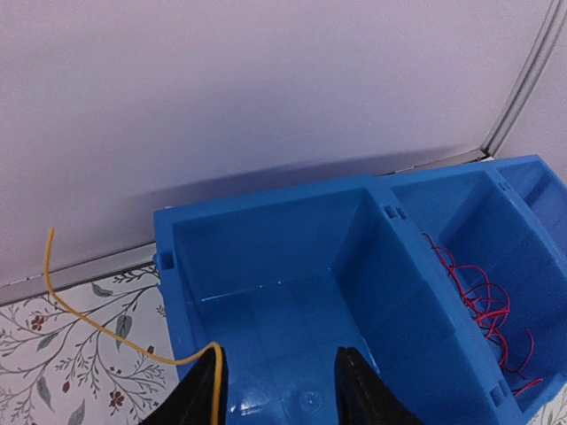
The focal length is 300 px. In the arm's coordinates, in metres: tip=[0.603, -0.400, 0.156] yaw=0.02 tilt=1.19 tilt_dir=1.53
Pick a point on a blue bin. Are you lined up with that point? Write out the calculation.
Blue bin: at (288, 274)
Spot straight below the gripper: (256, 400)
Error right in the picture ≈ 0.023 m
Error up in the picture ≈ 0.109 m
Picture right, in the arm's axes = (cos(yaw), sin(yaw)) = (cos(0.02), sin(0.02)) = (1.000, 0.020)
Picture up, in the arm's axes = (-sin(yaw), cos(yaw)) = (-0.020, 1.000)
Move = error right × picture right + error up × picture up = 0.023 × (1.000, 0.020) + 0.109 × (-0.020, 1.000) = (0.021, 0.109) m
Goal = tip + move = (0.603, -0.400) + (0.021, 0.109) = (0.624, -0.291) m
Distance to move = √(0.021² + 0.109²) = 0.111 m
Lined up (within 0.02 m)? 0.111 ≥ 0.02, so no
